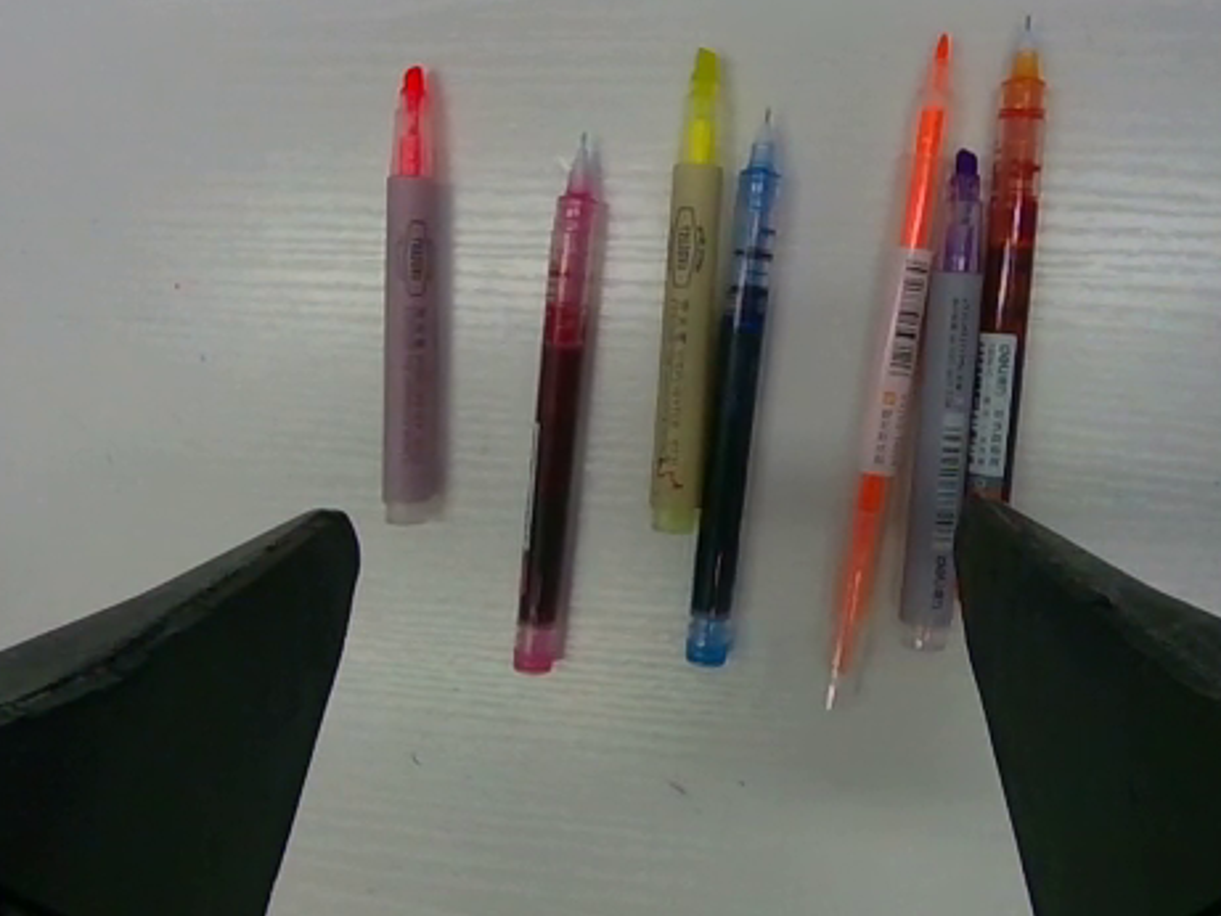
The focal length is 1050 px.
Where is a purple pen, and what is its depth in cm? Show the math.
Position in the image: (414, 464)
Endpoints: (413, 67), (413, 522)
Span in the image = 522 - 67 = 455 px
Actual span ~ 10.6 cm
Depth = focal length * actual span / span in the image = 1050 * 10.6 / 455 = 24.5 cm
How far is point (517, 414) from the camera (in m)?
0.24
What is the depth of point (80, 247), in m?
0.26
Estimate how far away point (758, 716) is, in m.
0.24
